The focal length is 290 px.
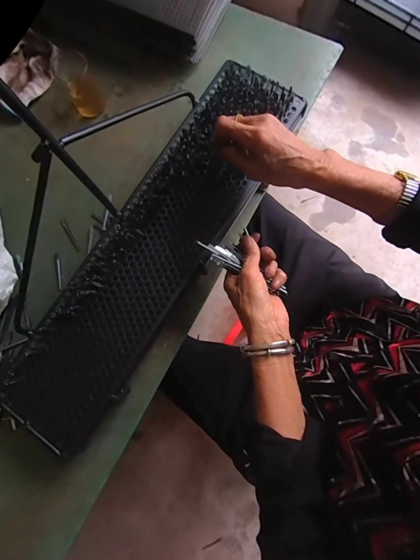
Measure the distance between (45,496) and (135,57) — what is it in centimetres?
76.8

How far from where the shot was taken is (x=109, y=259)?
15.71 inches

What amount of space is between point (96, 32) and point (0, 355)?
2.006ft

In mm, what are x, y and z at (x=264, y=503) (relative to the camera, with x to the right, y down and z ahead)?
(55, 224, 288)

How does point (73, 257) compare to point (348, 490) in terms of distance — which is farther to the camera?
point (73, 257)

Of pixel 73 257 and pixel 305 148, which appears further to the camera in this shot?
pixel 73 257

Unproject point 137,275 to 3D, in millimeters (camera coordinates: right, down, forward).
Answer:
(-104, -7, 411)

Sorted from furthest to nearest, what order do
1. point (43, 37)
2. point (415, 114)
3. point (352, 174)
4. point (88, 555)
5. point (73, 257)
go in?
point (415, 114), point (88, 555), point (43, 37), point (73, 257), point (352, 174)

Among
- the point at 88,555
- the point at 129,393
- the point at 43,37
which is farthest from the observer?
the point at 88,555

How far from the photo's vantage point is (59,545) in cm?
41.6

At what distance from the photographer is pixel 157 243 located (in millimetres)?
416

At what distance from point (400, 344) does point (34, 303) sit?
1.724 ft

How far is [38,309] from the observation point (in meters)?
0.47

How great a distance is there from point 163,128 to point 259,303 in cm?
38.6

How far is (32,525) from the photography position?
42.5 cm

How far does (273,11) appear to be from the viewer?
1.23 m

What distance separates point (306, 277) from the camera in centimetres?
49.4

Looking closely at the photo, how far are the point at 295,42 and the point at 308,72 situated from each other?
2.43 inches

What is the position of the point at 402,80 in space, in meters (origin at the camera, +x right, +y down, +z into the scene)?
(0.787, -0.815, 1.173)

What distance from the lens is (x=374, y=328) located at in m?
0.38

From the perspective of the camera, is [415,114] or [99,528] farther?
[415,114]

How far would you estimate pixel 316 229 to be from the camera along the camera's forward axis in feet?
3.69

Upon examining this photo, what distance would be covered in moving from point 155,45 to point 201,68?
0.09m
